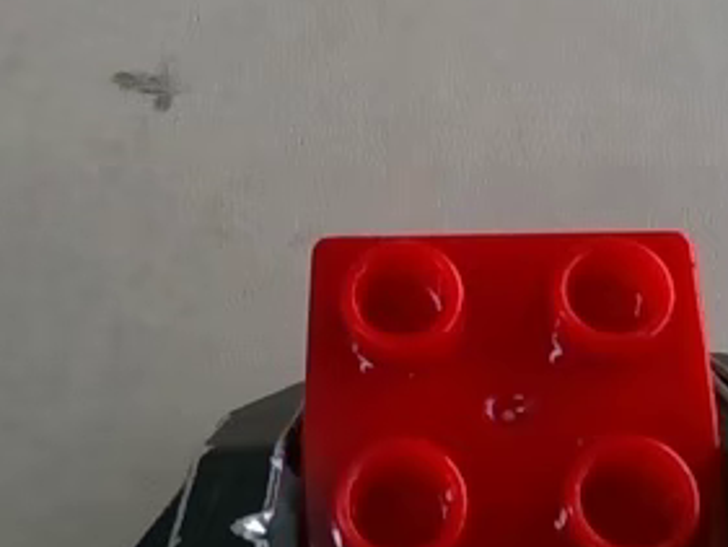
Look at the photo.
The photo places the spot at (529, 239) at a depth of 79 mm.
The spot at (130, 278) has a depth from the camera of 125 mm.
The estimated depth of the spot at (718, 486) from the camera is 71 mm.
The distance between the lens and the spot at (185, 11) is 142 mm.
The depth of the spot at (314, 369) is 78 mm.
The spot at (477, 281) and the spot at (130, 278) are 59 mm apart.
